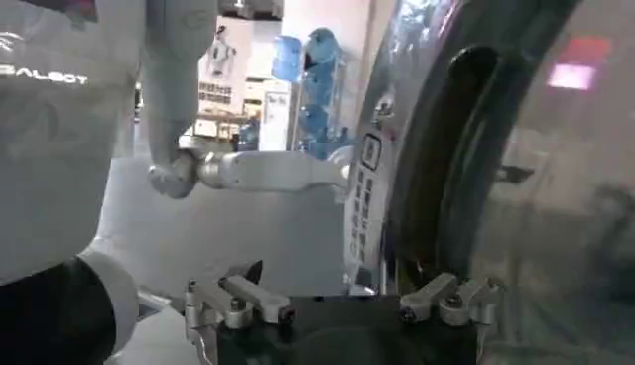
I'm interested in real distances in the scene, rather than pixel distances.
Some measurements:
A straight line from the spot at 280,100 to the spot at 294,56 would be 1.8 ft long.
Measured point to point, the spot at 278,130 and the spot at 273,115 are 0.6 ft apart.
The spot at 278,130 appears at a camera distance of 12.3 ft.
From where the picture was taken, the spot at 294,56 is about 12.4 ft away.
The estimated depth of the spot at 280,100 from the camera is 12.2 ft.
